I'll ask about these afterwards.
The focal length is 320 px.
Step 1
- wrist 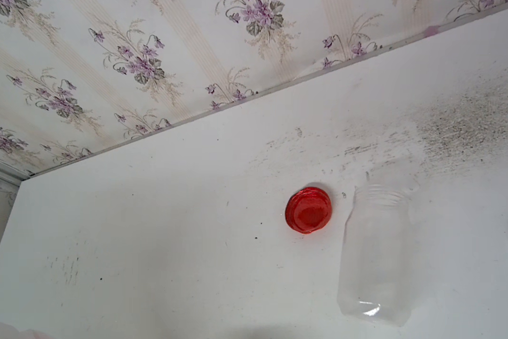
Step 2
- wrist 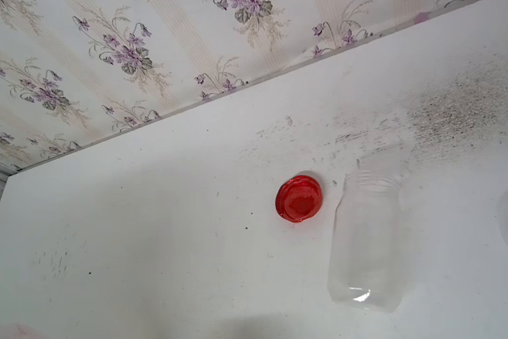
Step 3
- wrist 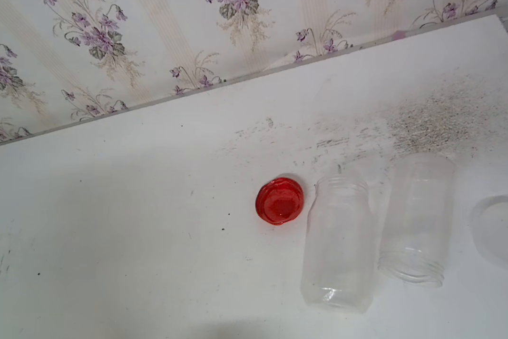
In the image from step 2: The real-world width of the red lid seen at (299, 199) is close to 67 mm.
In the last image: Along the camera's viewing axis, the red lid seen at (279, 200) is 431 mm out.
